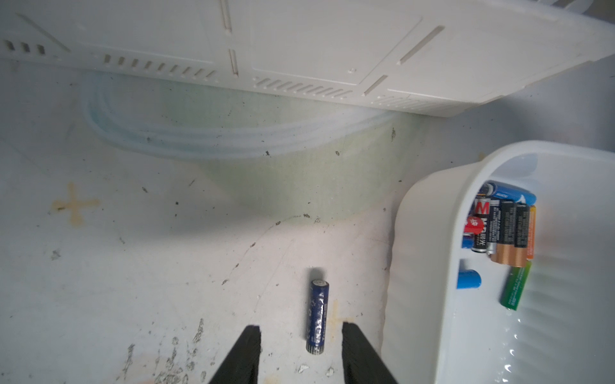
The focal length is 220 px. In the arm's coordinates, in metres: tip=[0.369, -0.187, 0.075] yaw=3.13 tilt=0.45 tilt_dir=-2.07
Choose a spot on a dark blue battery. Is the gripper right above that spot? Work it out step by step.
Dark blue battery: pixel (319, 287)
Where the gripper would land: (282, 271)
Error right in the image ≈ 0.024 m
Error up in the image ≈ -0.009 m
Image right, in the arm's axes = (cos(yaw), sin(yaw)) = (cos(3.13), sin(3.13)) = (-1.000, 0.012)
Image up, in the arm's axes = (-sin(yaw), cos(yaw)) = (-0.012, -1.000)
Move = error right × image right + error up × image up = 0.024 × (-1.000, 0.012) + (-0.009) × (-0.012, -1.000) = (-0.024, 0.009) m
Goal = tip + move = (0.369, -0.187) + (-0.024, 0.009) = (0.345, -0.178) m
Distance to move = √((-0.024)² + 0.009²) = 0.026 m
Lined up (within 0.02 m)? 0.026 ≥ 0.02, so no
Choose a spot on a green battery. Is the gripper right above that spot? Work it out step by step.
Green battery: pixel (515, 283)
Where the gripper would land: (282, 271)
Error right in the image ≈ 0.200 m
Error up in the image ≈ -0.022 m
Image right, in the arm's axes = (cos(yaw), sin(yaw)) = (cos(3.13), sin(3.13)) = (-1.000, 0.012)
Image up, in the arm's axes = (-sin(yaw), cos(yaw)) = (-0.012, -1.000)
Move = error right × image right + error up × image up = 0.200 × (-1.000, 0.012) + (-0.022) × (-0.012, -1.000) = (-0.200, 0.024) m
Goal = tip + move = (0.369, -0.187) + (-0.200, 0.024) = (0.169, -0.163) m
Distance to move = √((-0.200)² + 0.024²) = 0.201 m
Lined up (within 0.02 m)? 0.201 ≥ 0.02, so no
